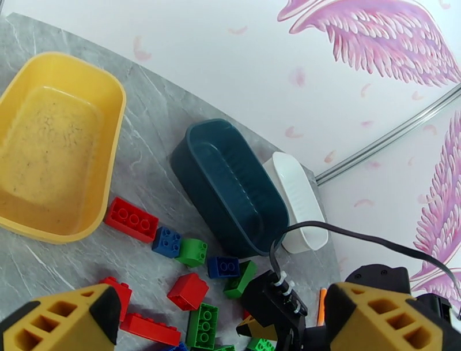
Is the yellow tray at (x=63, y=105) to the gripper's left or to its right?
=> Left.
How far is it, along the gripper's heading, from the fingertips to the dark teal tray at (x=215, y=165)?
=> 377 mm.
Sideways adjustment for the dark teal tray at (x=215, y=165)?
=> 16 mm left.
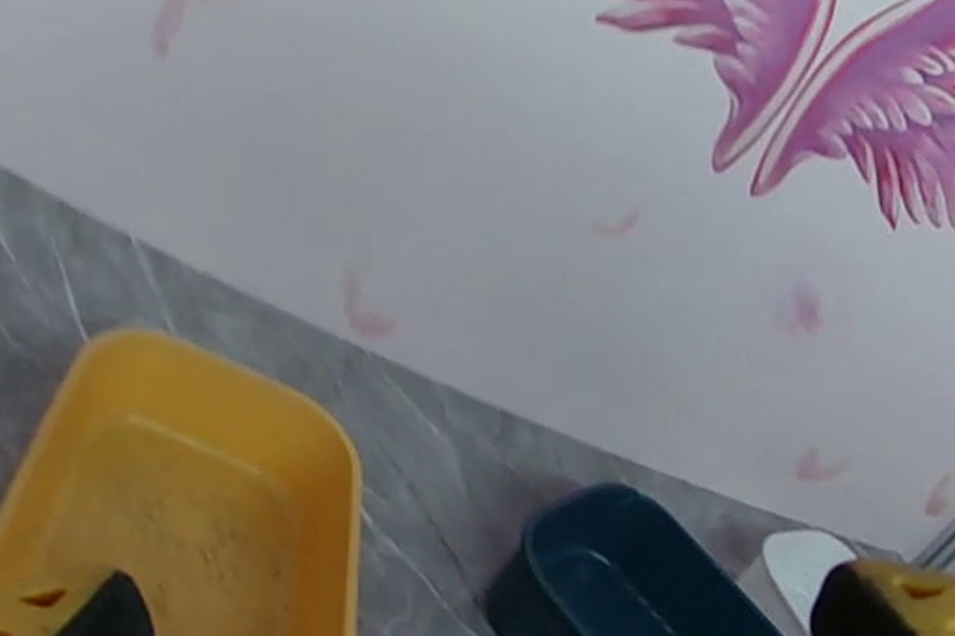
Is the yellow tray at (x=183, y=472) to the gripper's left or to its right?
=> Left.
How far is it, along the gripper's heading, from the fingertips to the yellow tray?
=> 245 mm.
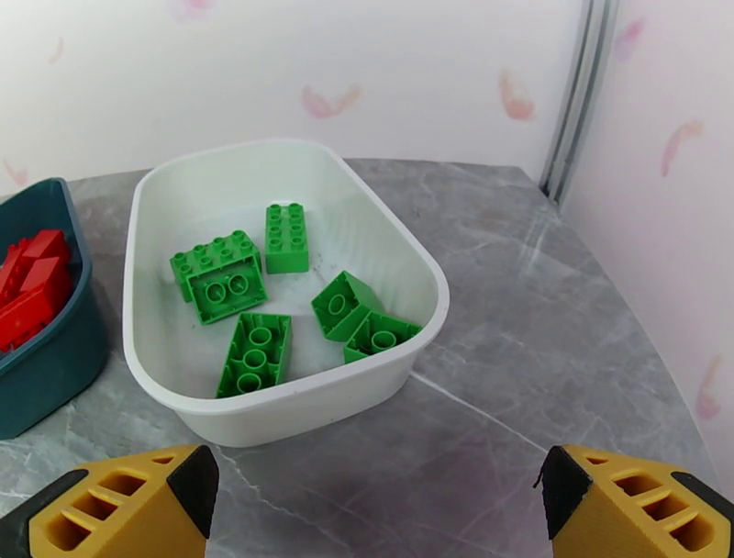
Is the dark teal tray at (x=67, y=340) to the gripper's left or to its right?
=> Left.
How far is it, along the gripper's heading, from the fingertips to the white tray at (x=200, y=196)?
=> 248 mm.
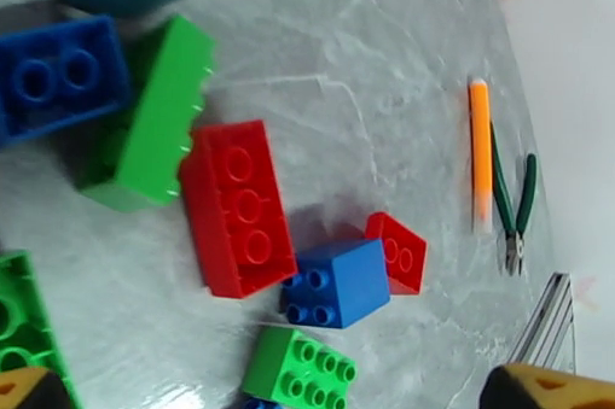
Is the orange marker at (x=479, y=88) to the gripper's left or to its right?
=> Right.
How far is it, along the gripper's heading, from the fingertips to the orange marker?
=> 328 mm.
